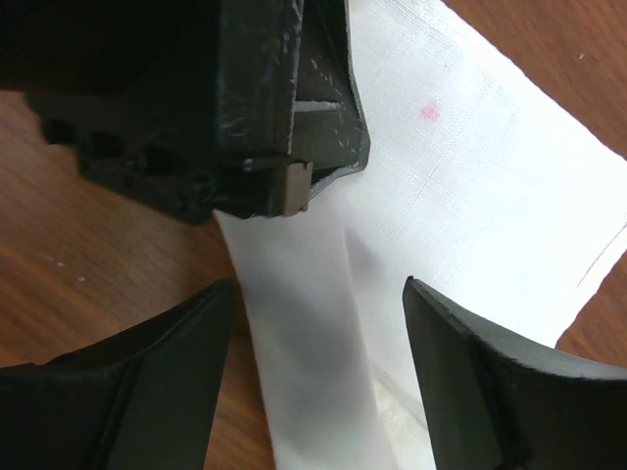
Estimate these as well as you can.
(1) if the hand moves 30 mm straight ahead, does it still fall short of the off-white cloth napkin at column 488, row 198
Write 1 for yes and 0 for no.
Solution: 1
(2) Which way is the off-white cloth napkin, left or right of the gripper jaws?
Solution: right
